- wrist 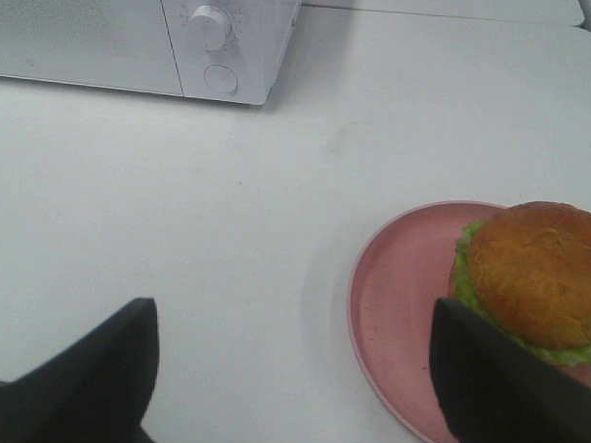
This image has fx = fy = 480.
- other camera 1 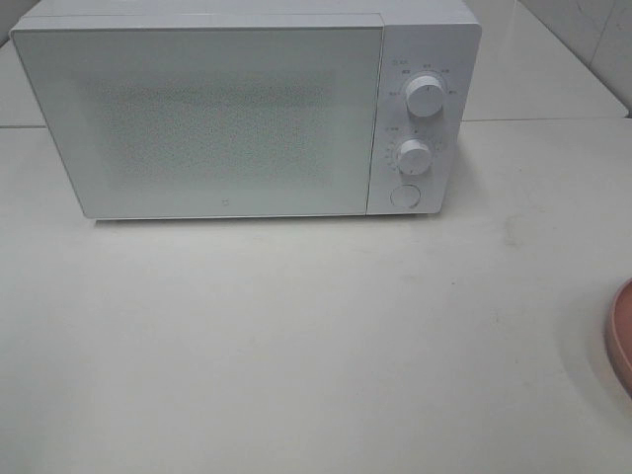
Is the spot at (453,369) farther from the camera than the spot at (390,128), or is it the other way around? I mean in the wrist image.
The spot at (390,128).
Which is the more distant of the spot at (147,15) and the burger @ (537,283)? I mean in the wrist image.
The spot at (147,15).
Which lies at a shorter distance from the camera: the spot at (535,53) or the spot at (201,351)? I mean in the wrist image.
The spot at (201,351).
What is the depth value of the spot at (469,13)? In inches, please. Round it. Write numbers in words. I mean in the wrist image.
Twenty-five inches.
